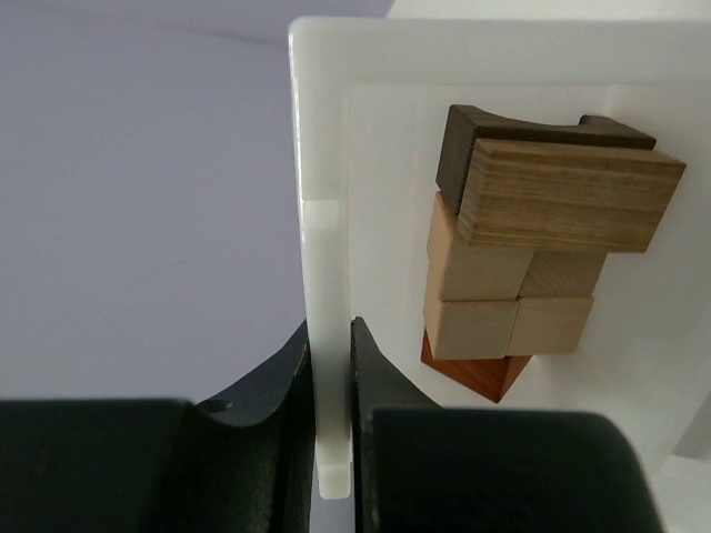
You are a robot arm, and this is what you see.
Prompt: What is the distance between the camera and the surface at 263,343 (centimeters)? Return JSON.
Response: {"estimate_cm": 56.7}

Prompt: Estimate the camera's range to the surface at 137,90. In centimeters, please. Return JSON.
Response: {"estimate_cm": 56.7}

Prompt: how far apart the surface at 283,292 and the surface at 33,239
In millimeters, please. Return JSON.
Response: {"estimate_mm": 306}

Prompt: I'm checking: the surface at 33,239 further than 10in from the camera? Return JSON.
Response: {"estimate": true}

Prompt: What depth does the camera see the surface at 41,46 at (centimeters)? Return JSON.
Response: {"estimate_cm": 54.8}

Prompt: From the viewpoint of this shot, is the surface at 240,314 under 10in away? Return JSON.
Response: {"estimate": false}

